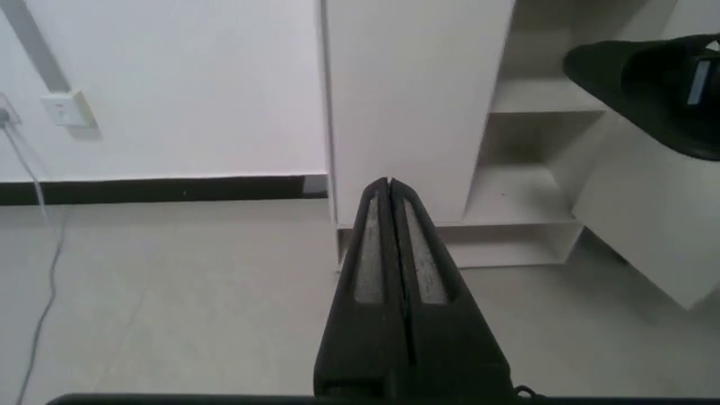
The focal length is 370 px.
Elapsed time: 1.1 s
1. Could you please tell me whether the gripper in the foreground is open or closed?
The gripper is closed.
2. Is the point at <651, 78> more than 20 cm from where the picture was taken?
Yes
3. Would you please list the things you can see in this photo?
I can see a gripper, a white cabinet with shelves, a wall outlet, a cable, a dark rounded object, a wall and a floor.
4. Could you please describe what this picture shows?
A black gripper points toward a white cabinet with empty shelves standing against a white wall, with a dark rounded object at the upper right and a cable on the left.
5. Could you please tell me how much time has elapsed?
The elapsed time is 1.1 s.
